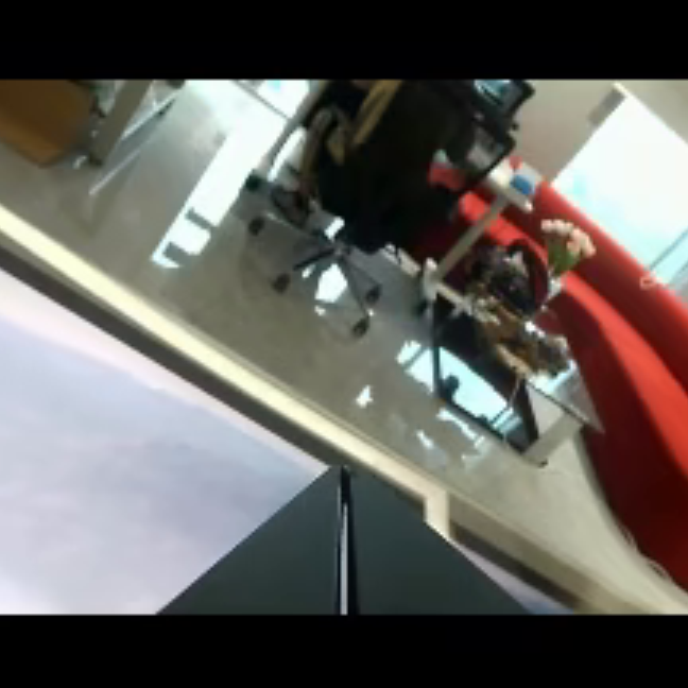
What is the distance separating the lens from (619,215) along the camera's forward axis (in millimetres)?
4551

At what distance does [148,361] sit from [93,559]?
0.297m

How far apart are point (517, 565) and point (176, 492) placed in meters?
0.538

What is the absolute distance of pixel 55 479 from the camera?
2.244 feet

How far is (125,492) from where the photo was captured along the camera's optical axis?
28.48 inches

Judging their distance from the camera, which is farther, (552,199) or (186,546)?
(552,199)

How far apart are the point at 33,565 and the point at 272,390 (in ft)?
1.467

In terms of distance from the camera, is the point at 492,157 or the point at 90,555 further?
the point at 492,157

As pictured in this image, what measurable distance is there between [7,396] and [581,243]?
10.226 ft

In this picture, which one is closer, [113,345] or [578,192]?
[113,345]

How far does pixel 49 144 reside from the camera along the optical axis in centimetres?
285.4

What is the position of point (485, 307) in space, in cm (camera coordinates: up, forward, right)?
(15.0, 314.0, 57.9)

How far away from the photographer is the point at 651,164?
4.428m

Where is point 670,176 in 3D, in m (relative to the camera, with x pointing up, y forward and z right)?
(0.960, 4.441, 1.871)

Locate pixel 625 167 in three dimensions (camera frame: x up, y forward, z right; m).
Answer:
(1.015, 4.437, 1.616)

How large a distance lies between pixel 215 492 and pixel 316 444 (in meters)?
0.210

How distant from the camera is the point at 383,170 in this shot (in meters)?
2.609

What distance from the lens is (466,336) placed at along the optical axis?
344.7cm

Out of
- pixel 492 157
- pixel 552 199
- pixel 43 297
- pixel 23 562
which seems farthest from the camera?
pixel 552 199

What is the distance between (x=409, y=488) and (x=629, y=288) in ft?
12.080

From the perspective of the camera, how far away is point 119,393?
821 mm

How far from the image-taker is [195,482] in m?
0.791

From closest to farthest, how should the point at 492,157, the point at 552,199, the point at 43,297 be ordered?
1. the point at 43,297
2. the point at 492,157
3. the point at 552,199
